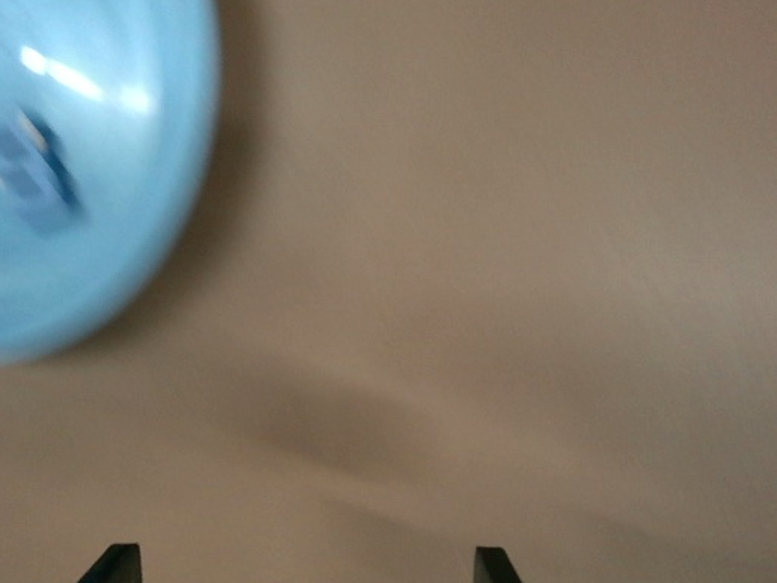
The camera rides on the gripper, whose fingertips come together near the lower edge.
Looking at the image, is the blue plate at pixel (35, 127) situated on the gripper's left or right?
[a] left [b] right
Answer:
[a] left
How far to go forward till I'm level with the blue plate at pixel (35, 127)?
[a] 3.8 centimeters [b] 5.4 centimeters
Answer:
[b] 5.4 centimeters
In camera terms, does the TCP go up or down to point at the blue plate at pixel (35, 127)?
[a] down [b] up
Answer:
[b] up
